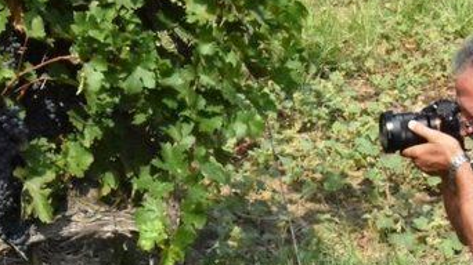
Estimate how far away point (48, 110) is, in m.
3.77
